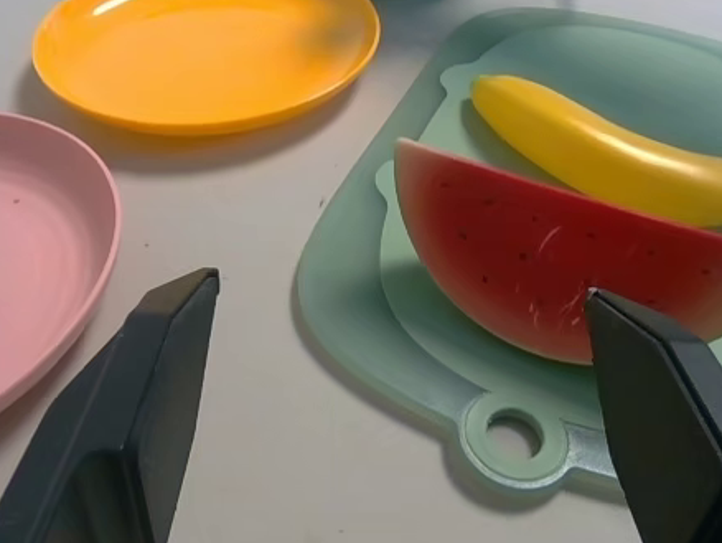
- the spot at 660,375 further from lens than the spot at 55,504
- yes
- What is the depth value of the spot at 699,104? Use a full sentence.
- From the lens, the spot at 699,104 is about 0.366 metres away.
- From the camera, how far is the spot at 610,271? Use a full sentence.
- From where the picture was taken, the spot at 610,271 is about 0.211 metres away.
- Looking at this photo, is the spot at 154,240 or the spot at 632,443 farther from where the picture was taken? Use a full sentence.
- Between the spot at 632,443 and the spot at 154,240, the one that lies farther from the camera is the spot at 154,240.
- How far from the camera would you say the spot at 48,269 is? Use a full sentence.
- The z-distance from the camera to the spot at 48,269 is 0.268 metres.
